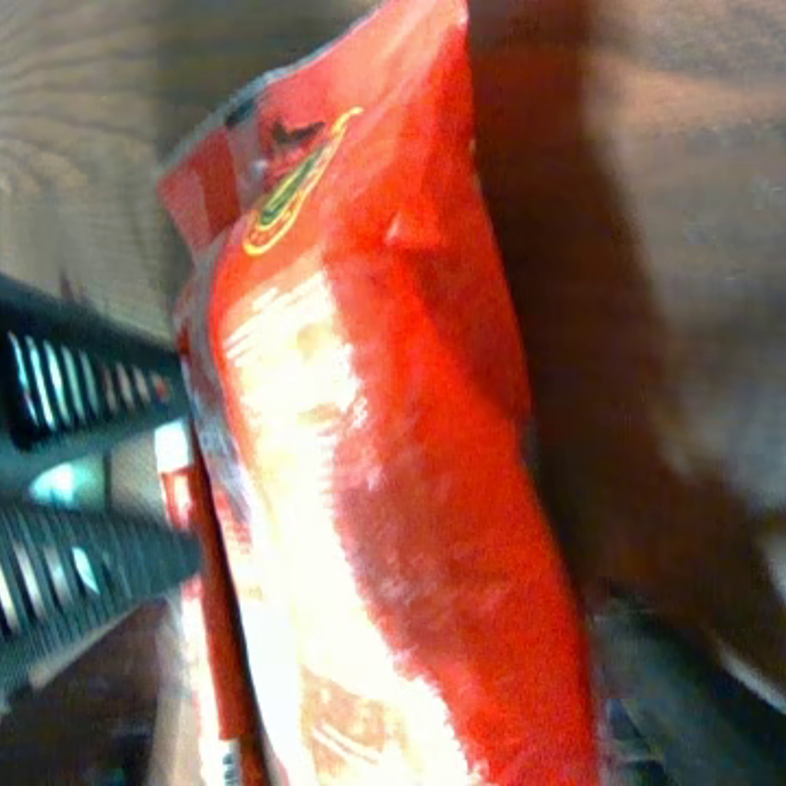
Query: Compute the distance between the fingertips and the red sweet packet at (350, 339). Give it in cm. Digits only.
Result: 4.2
